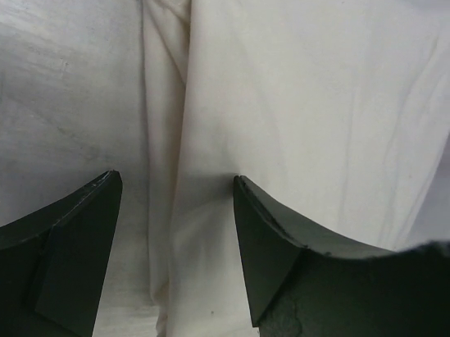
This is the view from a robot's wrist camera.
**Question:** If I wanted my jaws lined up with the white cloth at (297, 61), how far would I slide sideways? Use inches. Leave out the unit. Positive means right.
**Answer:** +2.5

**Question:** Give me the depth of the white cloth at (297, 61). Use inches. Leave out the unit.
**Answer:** 6.7

